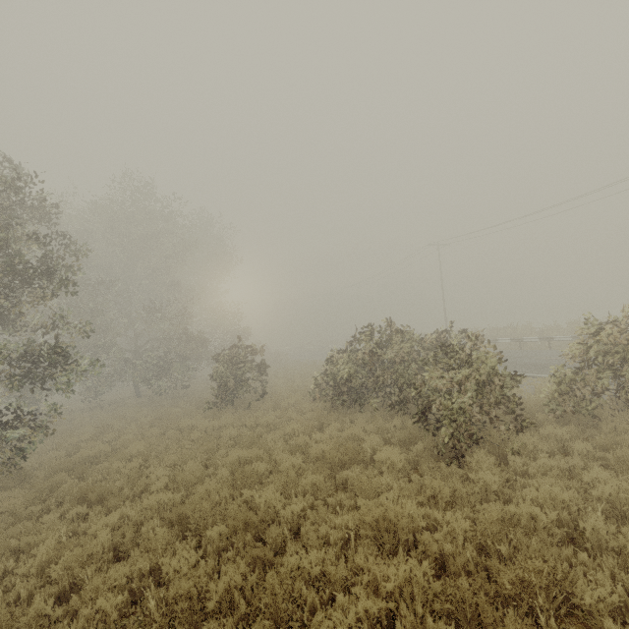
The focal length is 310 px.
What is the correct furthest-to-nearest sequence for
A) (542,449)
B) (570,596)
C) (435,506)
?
(542,449) > (435,506) > (570,596)

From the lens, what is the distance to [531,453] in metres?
7.08

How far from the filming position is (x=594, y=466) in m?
5.68

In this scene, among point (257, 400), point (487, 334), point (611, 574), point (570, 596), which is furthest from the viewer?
point (487, 334)

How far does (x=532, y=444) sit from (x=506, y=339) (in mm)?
18929

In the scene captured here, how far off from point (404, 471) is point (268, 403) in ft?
29.6

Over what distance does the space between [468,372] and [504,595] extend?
455 cm

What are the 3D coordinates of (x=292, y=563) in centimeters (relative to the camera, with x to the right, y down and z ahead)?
(-31, 350, 442)

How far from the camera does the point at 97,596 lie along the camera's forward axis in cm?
455

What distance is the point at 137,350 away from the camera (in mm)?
23672

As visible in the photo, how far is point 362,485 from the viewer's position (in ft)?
21.0

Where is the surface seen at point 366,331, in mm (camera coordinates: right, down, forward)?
(2001, 667, 12195)

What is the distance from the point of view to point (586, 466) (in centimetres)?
638

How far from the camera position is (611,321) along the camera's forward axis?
8.04 meters

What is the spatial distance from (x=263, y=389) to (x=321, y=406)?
5.33 m

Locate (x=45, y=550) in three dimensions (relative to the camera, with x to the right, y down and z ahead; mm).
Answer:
(-4641, 4081, 5430)

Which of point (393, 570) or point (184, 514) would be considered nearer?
point (393, 570)

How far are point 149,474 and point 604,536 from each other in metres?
10.1

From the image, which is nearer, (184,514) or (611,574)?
(611,574)

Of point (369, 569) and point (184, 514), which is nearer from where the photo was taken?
point (369, 569)

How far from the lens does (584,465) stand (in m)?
6.22

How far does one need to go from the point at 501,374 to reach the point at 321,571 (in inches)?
231

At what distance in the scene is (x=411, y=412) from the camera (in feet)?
37.8
